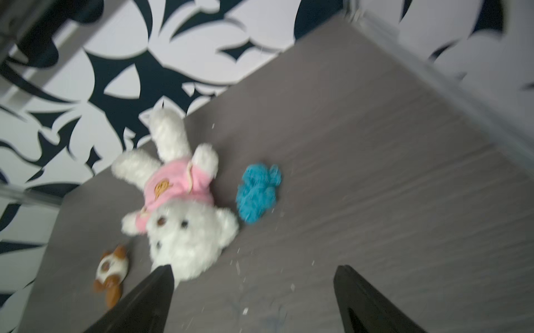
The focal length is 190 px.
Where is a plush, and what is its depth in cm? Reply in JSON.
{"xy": [190, 229], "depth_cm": 28.3}
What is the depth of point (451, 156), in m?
0.25
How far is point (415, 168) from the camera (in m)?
0.26
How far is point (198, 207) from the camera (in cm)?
30.2
